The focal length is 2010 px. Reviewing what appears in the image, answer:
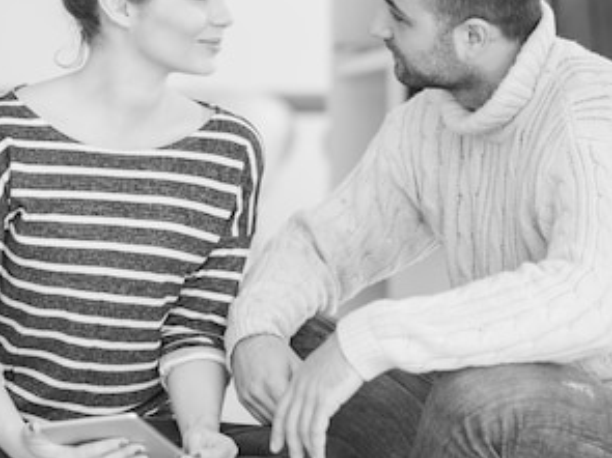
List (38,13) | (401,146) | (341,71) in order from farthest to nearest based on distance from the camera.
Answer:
(38,13) → (341,71) → (401,146)

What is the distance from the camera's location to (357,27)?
17.5ft

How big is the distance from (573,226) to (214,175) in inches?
18.5

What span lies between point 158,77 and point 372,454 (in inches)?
20.7

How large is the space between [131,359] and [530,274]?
522mm

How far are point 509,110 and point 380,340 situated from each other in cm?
37

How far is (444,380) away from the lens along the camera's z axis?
7.29 ft

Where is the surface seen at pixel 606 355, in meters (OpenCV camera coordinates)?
(0.34, 0.14, 2.34)

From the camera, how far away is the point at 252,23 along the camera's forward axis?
7.61 m

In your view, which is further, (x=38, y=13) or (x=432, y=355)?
(x=38, y=13)

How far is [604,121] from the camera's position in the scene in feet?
7.42

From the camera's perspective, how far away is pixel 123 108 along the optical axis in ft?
7.93

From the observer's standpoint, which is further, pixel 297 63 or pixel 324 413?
pixel 297 63

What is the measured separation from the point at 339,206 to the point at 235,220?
0.18m

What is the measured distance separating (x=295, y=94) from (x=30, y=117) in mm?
5083

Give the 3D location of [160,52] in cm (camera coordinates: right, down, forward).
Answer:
(-17, -21, 241)

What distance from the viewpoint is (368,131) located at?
5338 mm

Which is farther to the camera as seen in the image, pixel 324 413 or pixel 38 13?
pixel 38 13

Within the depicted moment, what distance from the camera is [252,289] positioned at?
8.08 feet

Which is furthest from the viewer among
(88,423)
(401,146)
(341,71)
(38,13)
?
(38,13)

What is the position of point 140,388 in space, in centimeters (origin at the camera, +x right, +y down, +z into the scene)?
(-20, 19, 244)

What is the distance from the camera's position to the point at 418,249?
8.65 ft

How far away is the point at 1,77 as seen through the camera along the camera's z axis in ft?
24.2
